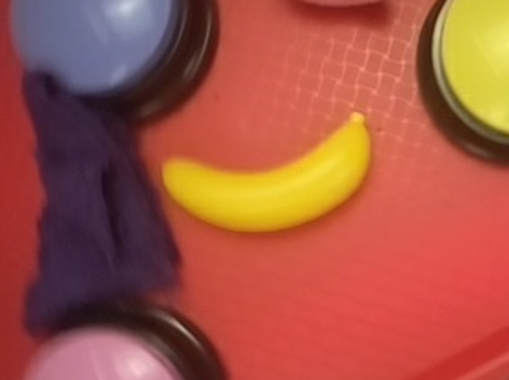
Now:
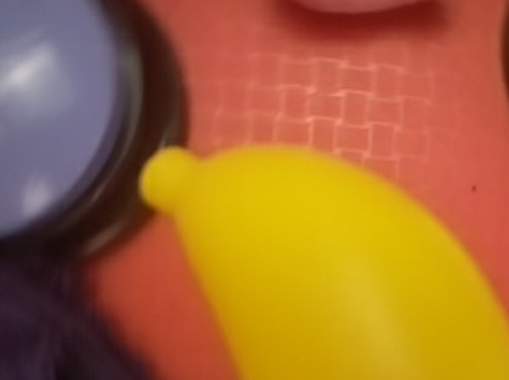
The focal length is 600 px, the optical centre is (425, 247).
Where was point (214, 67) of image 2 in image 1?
[238, 24]
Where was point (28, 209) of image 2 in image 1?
[112, 81]
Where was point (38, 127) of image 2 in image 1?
[125, 36]
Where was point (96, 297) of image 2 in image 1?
[140, 146]
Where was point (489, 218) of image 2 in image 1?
[388, 151]
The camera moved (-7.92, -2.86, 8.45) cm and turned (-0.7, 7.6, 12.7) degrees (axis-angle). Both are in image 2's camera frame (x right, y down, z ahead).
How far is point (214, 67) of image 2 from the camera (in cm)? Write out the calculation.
In image 1: (238, 24)
Lens distortion: small
Corrected for the turn = (238, 24) rotated by (0.7, -7.6, -12.7) degrees = (97, 61)
Parallax in x = 97 - 214 = -117 px
Pixels from centre = 97 - 425 = -328 px
Depth = (focal length * move right - pixels from centre * move ahead) / parallax = (600 * (-7.92) - (-328) * 8.45) / (-117) = (-4752 - (-2771.6)) / (-117) = -1980.4 / (-117) = 16.9 cm
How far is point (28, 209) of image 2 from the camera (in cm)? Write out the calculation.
In image 1: (112, 81)
Lens distortion: too large to triangulate
Depth: about 12.8 cm
